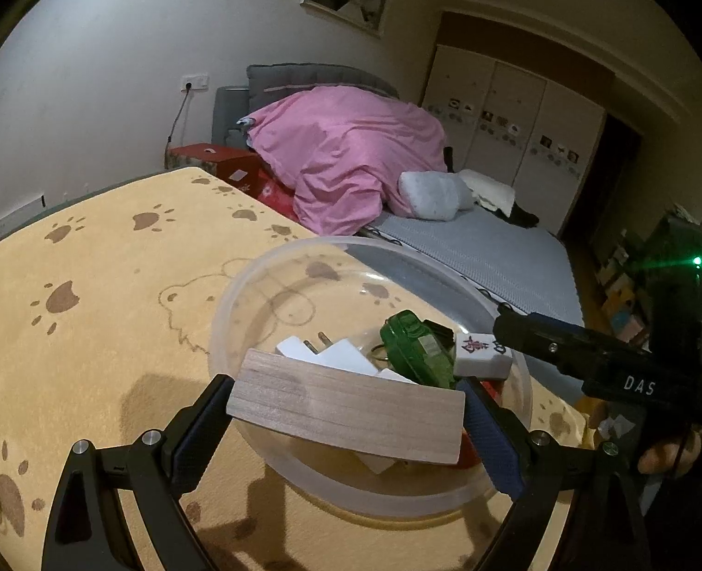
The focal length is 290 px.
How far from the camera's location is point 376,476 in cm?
13.3

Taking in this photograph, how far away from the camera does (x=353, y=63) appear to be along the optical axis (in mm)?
1986

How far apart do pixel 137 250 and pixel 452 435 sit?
297mm

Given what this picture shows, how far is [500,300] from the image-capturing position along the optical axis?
958 millimetres

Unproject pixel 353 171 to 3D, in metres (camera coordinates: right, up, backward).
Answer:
(0.012, 0.457, -1.088)

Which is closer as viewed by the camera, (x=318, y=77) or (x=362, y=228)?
(x=362, y=228)

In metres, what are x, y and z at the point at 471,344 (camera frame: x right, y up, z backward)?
(0.080, -0.039, -0.176)

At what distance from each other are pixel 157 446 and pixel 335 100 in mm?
1636

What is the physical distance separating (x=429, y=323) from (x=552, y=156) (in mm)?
3637

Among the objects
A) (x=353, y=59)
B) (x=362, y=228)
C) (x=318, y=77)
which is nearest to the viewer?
(x=362, y=228)

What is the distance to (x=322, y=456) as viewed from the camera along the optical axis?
0.450ft

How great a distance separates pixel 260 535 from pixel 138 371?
12.4 centimetres

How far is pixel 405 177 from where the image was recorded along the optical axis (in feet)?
4.02

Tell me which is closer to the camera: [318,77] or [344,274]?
[344,274]

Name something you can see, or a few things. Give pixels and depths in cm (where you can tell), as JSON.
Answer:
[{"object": "clear plastic bowl", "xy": [298, 256]}, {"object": "green bottle-shaped charm", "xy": [414, 350], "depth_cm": 17.2}, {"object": "white plug adapter", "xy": [339, 353], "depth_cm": 16.9}, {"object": "flat curved block", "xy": [344, 407], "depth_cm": 9.8}]

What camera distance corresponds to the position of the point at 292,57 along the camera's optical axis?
1.53m

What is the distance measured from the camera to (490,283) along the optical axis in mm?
1019

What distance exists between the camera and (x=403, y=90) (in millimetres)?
2793
